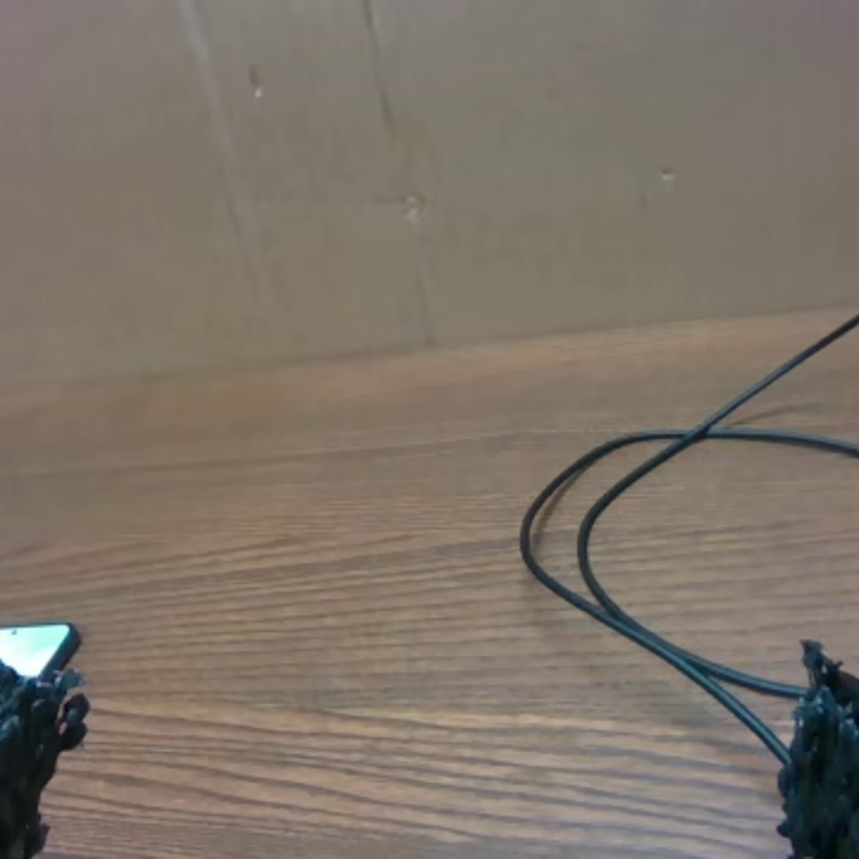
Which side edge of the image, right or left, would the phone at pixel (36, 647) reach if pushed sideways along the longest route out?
right
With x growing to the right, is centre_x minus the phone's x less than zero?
no
